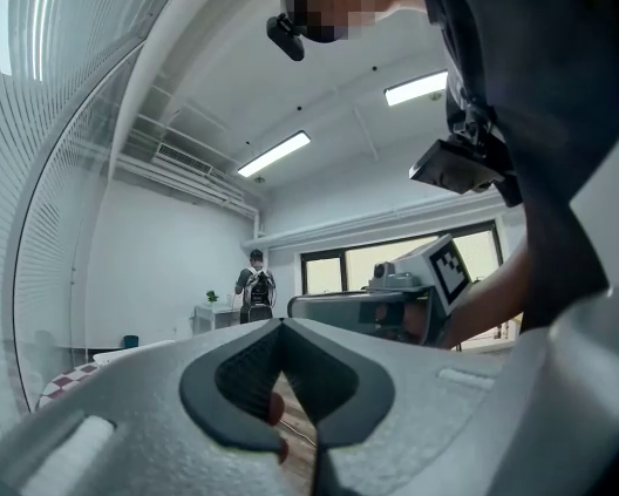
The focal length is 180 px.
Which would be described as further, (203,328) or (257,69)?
(203,328)

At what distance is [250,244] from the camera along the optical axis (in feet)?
12.036

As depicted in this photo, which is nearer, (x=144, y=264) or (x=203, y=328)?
(x=144, y=264)

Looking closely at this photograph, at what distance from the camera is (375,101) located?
205.7 centimetres

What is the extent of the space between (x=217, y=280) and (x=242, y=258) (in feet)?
2.652

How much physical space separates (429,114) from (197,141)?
381.7 cm

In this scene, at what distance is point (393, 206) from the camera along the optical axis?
266.0 centimetres

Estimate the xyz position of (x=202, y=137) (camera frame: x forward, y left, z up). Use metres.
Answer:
(2.116, 1.622, 1.698)

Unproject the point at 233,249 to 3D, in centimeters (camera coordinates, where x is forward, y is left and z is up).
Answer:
(361.9, 163.5, -4.1)

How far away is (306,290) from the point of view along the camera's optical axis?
3605 millimetres

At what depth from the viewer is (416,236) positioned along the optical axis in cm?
279.7

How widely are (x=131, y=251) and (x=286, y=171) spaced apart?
312.6cm

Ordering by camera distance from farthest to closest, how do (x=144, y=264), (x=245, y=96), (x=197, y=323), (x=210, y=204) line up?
(x=210, y=204)
(x=197, y=323)
(x=144, y=264)
(x=245, y=96)

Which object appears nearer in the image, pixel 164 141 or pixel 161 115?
pixel 161 115

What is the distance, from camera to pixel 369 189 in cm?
280.9

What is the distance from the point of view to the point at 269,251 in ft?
12.312

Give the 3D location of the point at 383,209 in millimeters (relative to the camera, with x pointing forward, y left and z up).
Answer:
(2718, -1196, 601)

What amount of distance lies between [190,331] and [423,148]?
493.9cm

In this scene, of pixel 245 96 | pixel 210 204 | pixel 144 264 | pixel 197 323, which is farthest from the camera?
pixel 210 204

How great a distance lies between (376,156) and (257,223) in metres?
2.660

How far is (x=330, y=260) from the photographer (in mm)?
3428

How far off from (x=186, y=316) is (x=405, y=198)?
4024mm

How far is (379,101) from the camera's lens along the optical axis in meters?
2.062
